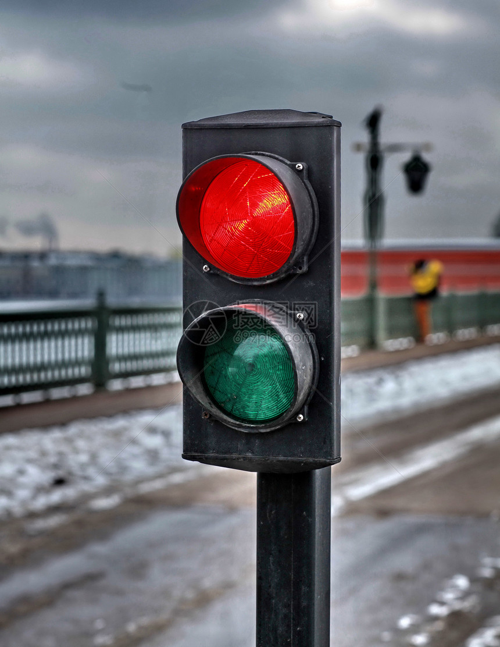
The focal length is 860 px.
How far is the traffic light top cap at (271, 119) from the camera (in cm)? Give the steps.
Edges: (183, 124), (340, 122)
Physical span ~ 29.8 cm
Span in the image = sqrt((340 - 183)**2 + (124 - 122)**2) = 157 px
Depth = focal length * physical span / span in the image = 860 * 29.8 / 157 = 163.2 cm
